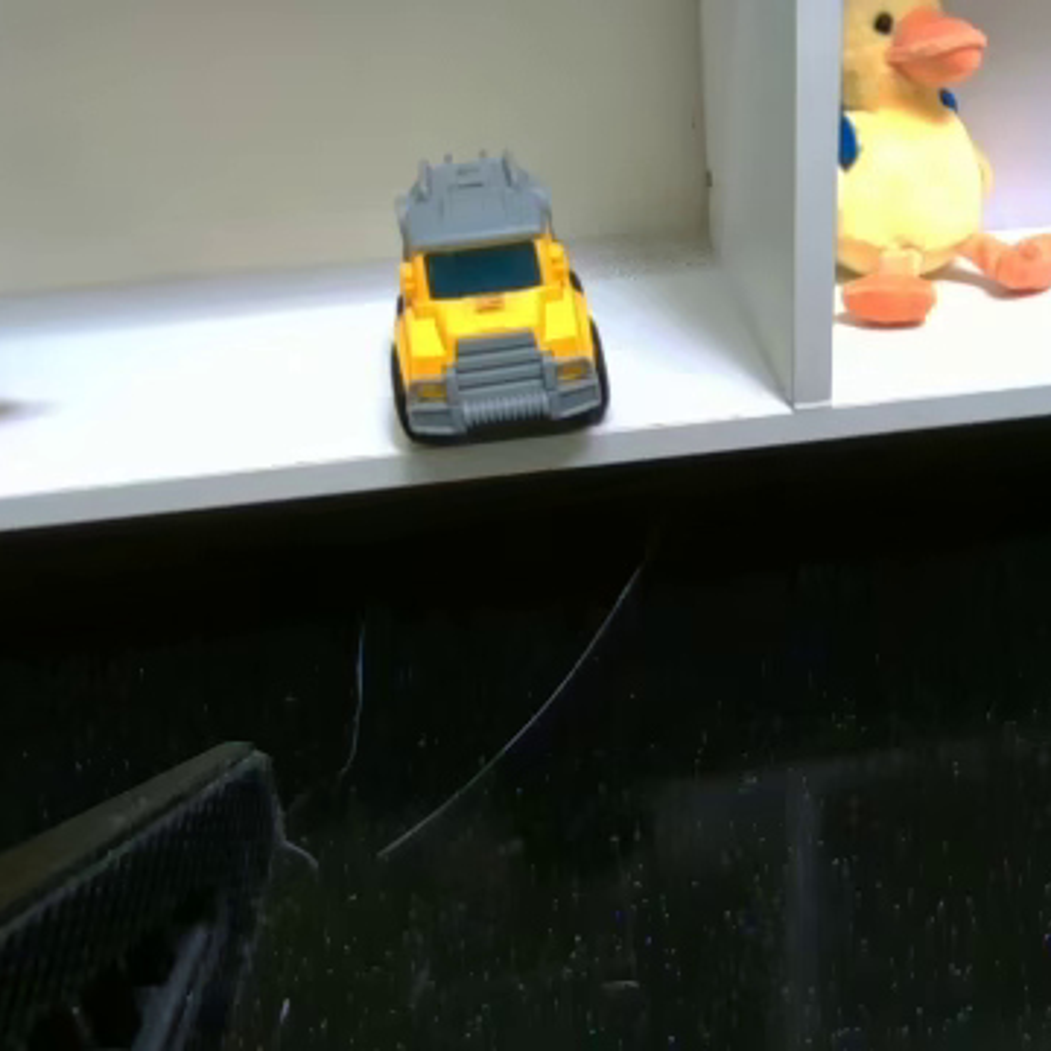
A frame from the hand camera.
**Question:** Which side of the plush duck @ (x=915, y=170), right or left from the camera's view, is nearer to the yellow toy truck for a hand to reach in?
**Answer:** left

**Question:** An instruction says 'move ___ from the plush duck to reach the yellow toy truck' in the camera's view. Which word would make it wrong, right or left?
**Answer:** right

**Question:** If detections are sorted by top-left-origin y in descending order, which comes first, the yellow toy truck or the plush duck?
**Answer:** the yellow toy truck

